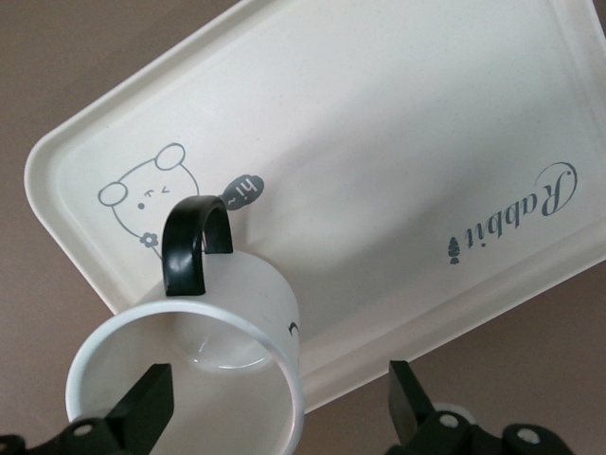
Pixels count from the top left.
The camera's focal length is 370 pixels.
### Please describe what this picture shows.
A white mug with a black handle lies at the edge of a pale tray printed with a cartoon animal and lettering, with two black gripper fingers in the foreground.

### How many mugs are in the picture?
There is one mug.

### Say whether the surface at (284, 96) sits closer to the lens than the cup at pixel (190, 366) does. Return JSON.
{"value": true}

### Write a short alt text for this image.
Gripper reaching for a mug beside a tray

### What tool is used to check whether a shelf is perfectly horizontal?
A spirit level

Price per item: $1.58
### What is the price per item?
$1.58

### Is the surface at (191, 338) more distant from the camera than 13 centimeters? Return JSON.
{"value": true}

